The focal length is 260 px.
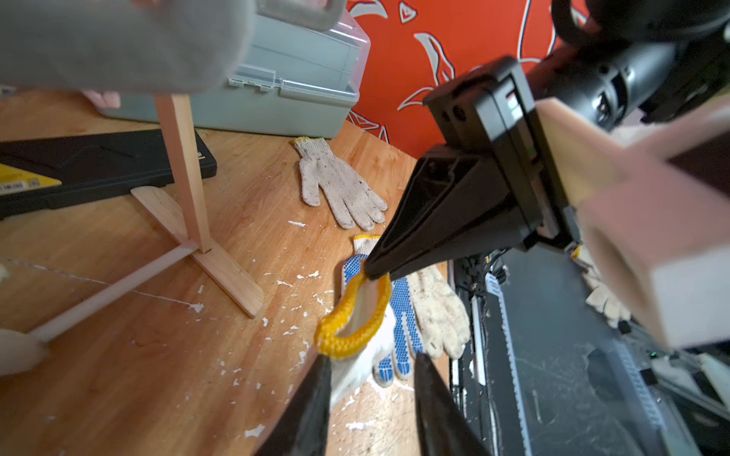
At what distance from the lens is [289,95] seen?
457 mm

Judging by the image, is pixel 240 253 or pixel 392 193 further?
pixel 392 193

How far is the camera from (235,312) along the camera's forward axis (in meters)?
0.308

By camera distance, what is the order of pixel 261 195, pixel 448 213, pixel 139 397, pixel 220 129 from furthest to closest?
pixel 220 129
pixel 261 195
pixel 139 397
pixel 448 213

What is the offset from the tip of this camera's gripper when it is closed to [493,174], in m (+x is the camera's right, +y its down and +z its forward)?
(0.055, -0.069, 0.018)

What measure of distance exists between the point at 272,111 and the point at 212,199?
190 millimetres

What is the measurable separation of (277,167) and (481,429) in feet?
1.647

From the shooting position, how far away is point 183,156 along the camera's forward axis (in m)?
0.215

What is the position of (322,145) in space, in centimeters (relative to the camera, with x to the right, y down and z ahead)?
(-10.1, -15.3, 55.6)

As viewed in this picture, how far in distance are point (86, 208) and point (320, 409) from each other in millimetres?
403

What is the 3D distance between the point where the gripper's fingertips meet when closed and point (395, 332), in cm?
29.8

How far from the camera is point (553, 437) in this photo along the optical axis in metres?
0.392

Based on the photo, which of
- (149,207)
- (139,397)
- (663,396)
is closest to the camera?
(139,397)

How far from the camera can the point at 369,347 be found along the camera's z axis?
11.1cm

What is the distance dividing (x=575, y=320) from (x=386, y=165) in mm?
553

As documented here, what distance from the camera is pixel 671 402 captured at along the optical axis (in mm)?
561

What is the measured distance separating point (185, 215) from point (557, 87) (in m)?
0.342

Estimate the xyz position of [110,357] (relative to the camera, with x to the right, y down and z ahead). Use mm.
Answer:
(-245, 121, 241)

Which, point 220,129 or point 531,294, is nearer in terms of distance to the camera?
point 220,129

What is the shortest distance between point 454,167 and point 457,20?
597 millimetres

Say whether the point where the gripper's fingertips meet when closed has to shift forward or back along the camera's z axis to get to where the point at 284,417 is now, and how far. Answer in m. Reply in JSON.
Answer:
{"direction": "back", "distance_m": 0.030}

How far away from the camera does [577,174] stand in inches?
4.22

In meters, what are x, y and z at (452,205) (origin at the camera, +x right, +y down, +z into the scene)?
(0.039, -0.007, 0.119)

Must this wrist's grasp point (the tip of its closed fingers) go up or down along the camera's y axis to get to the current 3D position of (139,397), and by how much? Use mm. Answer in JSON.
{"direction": "down", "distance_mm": 102}

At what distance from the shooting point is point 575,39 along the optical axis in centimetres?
14.2

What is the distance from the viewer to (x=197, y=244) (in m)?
0.314

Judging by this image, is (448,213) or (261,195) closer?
(448,213)
